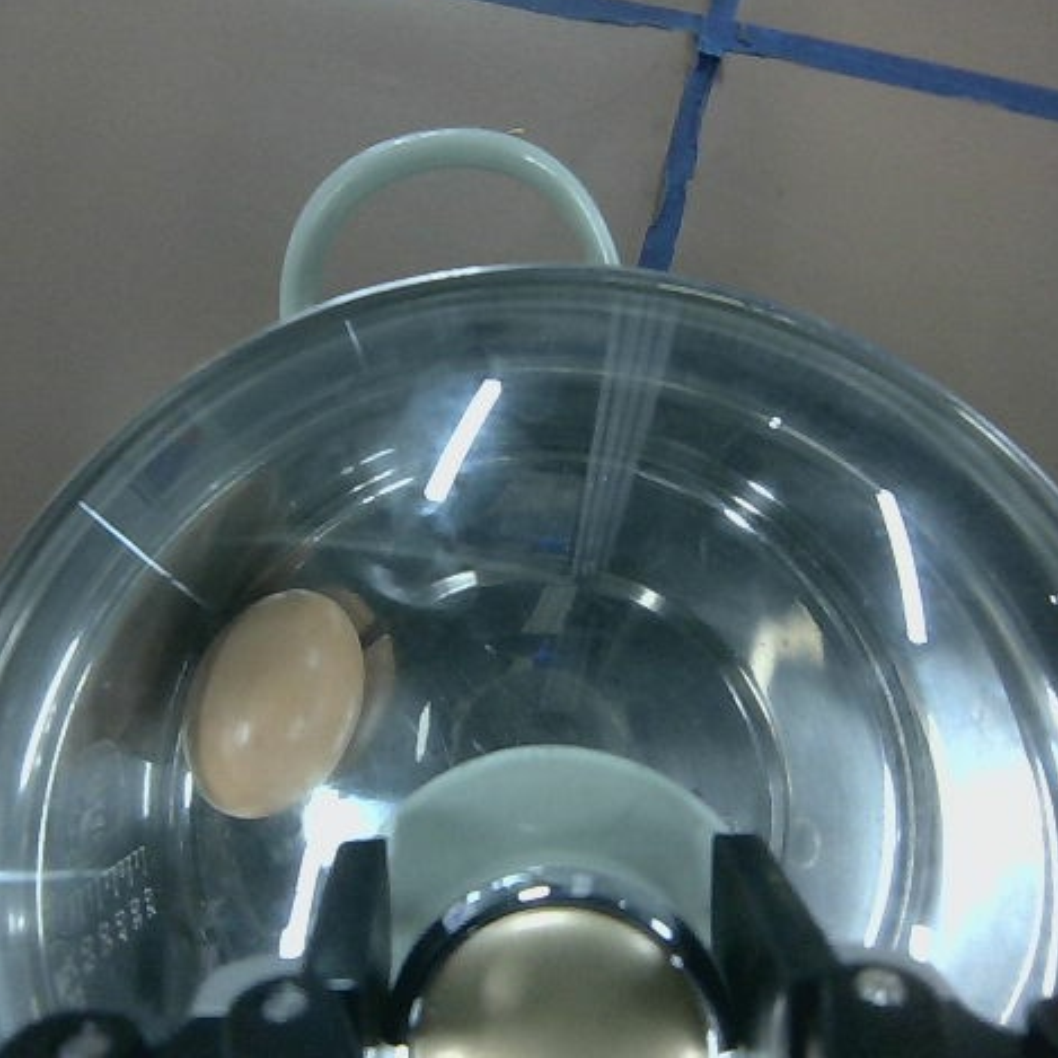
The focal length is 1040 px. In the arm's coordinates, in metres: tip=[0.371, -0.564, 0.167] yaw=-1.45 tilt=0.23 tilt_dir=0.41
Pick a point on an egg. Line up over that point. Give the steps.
Egg: at (278, 684)
Going straight down, the gripper lands at: (551, 901)
Gap right in the picture ≈ -0.065 m
Gap up in the picture ≈ 0.030 m
Picture right, in the arm's axes = (cos(yaw), sin(yaw)) = (cos(-1.45), sin(-1.45)) = (0.121, -0.993)
Picture up, in the arm's axes = (-sin(yaw), cos(yaw)) = (0.993, 0.121)
Move = gap right · picture right + gap up · picture up = -0.065 · (0.121, -0.993) + 0.030 · (0.993, 0.121) = (0.022, 0.068) m
Target = tip + move = (0.371, -0.564) + (0.022, 0.068) = (0.393, -0.496) m
Distance to move = √(0.022² + 0.068²) = 0.071 m
Lined up before moving (within 0.02 m)? 0.071 ≥ 0.02, so no
